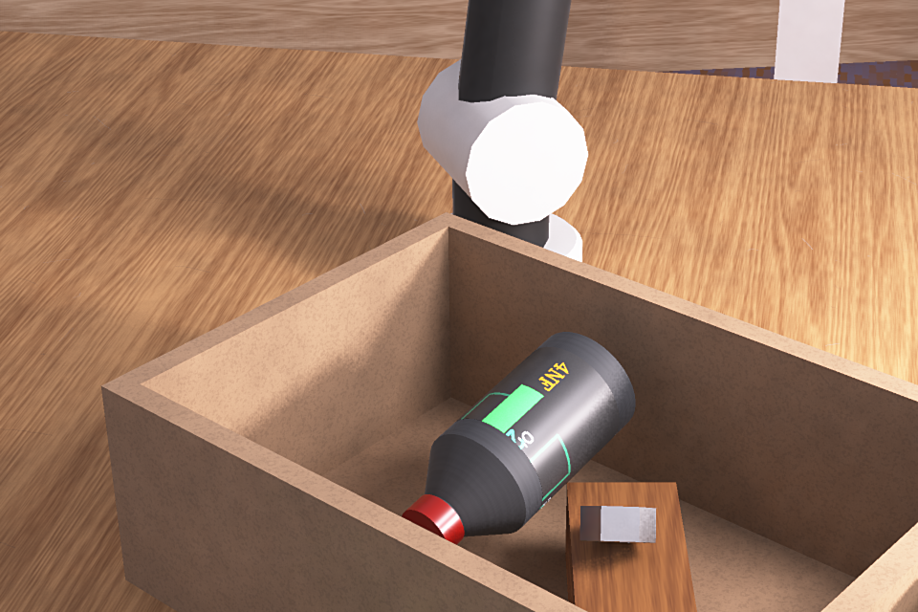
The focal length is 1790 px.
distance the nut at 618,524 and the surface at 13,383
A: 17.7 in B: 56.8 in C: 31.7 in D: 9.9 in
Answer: A
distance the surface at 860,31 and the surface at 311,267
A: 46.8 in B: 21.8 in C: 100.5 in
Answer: C
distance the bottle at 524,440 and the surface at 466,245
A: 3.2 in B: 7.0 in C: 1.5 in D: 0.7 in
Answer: B
